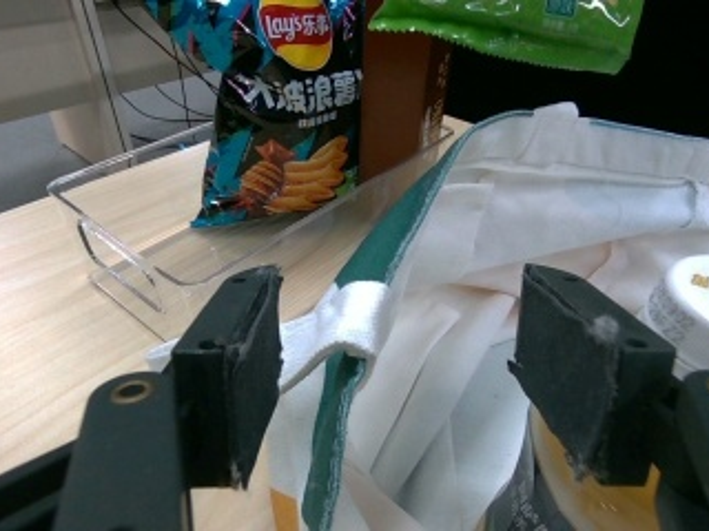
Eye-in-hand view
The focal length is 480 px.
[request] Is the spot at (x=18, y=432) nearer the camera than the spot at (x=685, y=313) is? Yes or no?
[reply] No.
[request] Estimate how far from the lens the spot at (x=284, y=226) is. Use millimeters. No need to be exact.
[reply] 404
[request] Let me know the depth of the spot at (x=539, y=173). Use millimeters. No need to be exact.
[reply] 251
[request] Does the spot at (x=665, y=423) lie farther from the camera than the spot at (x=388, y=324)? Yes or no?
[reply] No.
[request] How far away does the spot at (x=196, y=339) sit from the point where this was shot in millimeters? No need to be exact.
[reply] 74
